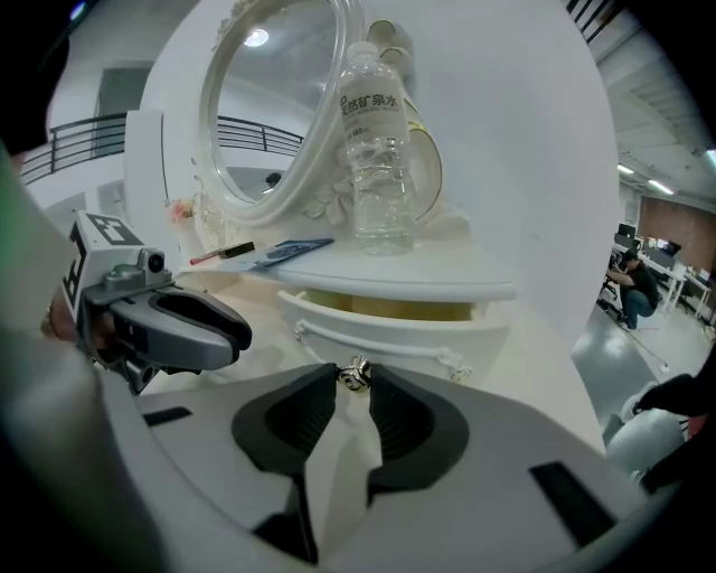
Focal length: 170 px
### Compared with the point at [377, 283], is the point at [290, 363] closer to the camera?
no

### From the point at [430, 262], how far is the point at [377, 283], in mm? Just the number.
55

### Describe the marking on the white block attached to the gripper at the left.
black-and-white square fiducial-style patterns

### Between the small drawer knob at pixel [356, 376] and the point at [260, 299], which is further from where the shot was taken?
point at [260, 299]

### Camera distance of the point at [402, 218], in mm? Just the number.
148

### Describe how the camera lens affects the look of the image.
A wide fisheye lens bends the scene and leaves the corners dark.

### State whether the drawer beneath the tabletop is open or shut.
partly open

